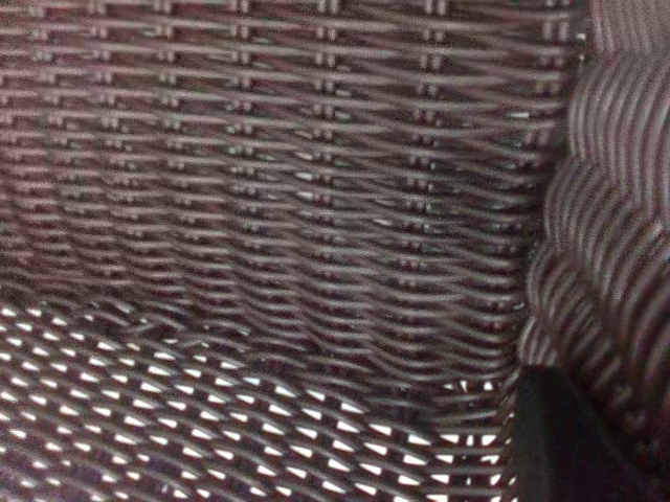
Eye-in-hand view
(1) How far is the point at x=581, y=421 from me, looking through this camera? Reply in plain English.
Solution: Along the camera's viewing axis, the point at x=581, y=421 is 0.102 meters out.
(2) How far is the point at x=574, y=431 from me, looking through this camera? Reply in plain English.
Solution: Along the camera's viewing axis, the point at x=574, y=431 is 0.099 meters out.
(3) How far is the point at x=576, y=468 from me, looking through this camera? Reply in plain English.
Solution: Along the camera's viewing axis, the point at x=576, y=468 is 0.090 meters out.
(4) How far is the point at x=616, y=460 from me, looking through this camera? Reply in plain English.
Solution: Along the camera's viewing axis, the point at x=616, y=460 is 0.092 meters out.
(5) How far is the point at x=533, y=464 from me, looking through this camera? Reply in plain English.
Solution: Along the camera's viewing axis, the point at x=533, y=464 is 0.102 meters out.
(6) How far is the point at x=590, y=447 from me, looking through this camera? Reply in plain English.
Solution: Along the camera's viewing axis, the point at x=590, y=447 is 0.095 meters out.
